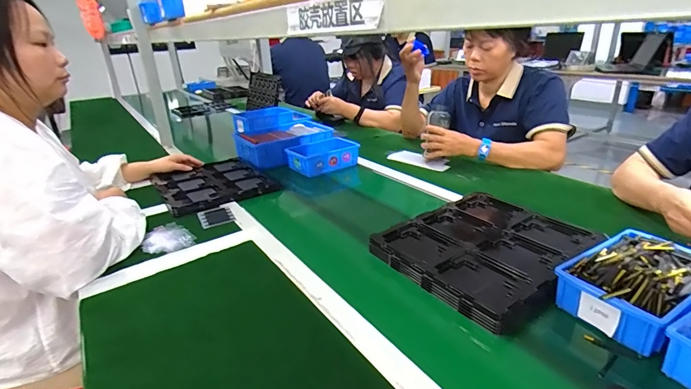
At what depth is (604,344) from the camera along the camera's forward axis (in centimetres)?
50.4

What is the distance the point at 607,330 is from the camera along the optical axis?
50.3 cm

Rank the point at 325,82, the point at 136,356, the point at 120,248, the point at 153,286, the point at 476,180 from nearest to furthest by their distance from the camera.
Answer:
1. the point at 136,356
2. the point at 153,286
3. the point at 120,248
4. the point at 476,180
5. the point at 325,82

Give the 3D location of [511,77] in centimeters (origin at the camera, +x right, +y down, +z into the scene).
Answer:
(54.3, -38.4, 125.4)

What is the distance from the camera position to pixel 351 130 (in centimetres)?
164.7

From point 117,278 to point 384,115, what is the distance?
123.0cm

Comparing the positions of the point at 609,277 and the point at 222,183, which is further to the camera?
the point at 222,183

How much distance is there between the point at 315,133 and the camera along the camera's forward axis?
129.8cm

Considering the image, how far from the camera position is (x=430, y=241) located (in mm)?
716

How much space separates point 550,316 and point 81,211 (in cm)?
79.6

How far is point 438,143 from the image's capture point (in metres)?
1.16

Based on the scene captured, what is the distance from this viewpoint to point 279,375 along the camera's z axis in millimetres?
476

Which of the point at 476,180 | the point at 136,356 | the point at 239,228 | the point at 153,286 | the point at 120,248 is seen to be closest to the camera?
the point at 136,356

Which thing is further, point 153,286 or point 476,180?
point 476,180

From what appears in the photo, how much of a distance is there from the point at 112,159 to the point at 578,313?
1148 mm

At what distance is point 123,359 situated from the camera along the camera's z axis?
50.7cm

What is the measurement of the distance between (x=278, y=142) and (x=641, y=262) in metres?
0.96

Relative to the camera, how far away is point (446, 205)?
0.85 meters

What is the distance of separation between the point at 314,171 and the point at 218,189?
280mm

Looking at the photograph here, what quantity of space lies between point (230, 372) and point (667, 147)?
1032 millimetres

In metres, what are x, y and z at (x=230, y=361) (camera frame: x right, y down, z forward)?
(-0.153, 0.222, 0.510)

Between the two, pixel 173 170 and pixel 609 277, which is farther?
pixel 173 170

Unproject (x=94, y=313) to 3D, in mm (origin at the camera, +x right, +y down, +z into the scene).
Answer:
(-394, 187, 603)
